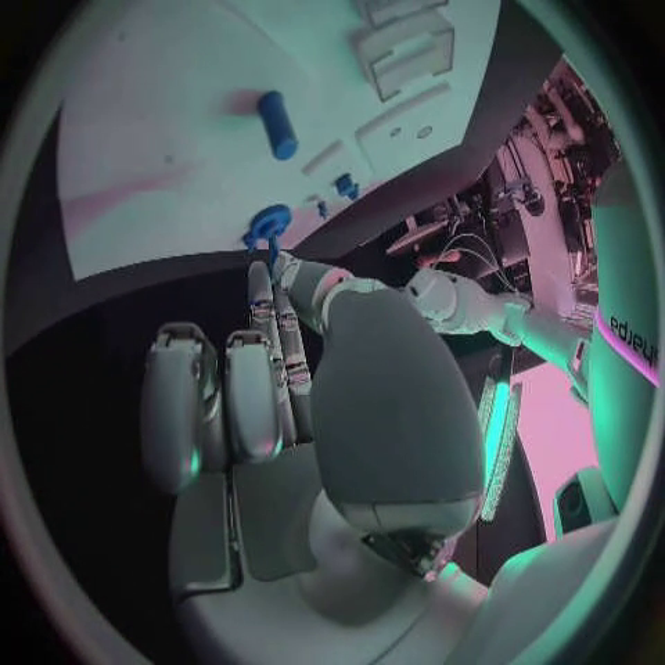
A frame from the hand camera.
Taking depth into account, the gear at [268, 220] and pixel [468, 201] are 75 cm apart.
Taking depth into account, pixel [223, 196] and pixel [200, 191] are 3 cm apart.
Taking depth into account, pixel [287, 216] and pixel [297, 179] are 6 cm apart.
